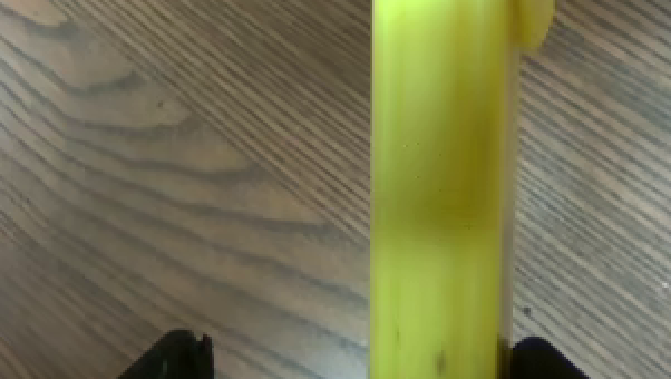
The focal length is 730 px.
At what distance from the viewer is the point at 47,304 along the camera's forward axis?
28.7 cm

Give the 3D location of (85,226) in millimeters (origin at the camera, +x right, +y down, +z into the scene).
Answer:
(-93, 13, 279)

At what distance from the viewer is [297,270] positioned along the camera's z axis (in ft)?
0.801

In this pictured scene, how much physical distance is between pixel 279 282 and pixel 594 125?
113 millimetres

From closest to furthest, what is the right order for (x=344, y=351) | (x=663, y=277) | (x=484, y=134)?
(x=484, y=134) < (x=663, y=277) < (x=344, y=351)

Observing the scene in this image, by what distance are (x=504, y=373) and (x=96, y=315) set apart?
22.4 cm

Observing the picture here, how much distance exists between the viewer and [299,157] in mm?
242

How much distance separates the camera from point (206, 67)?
10.05 inches

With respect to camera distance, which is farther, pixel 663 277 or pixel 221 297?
pixel 221 297

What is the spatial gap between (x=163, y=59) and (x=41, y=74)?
58mm

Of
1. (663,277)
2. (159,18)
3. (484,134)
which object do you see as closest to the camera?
(484,134)

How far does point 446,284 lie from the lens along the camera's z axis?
74 millimetres

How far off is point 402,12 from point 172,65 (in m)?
0.205

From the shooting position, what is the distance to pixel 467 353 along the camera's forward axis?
7.5 cm

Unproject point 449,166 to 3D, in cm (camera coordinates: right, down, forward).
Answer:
(1.1, -0.2, 7.1)

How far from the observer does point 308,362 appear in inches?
9.61

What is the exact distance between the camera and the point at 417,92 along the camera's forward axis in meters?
0.069

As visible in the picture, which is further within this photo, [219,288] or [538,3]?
[219,288]

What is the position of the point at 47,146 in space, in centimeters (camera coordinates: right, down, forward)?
(-11.1, -1.7, 28.5)

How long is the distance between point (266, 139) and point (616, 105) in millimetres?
113

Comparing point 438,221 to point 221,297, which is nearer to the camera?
point 438,221

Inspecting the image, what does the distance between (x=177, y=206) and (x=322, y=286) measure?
6.2 centimetres

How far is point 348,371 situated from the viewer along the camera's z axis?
0.239m
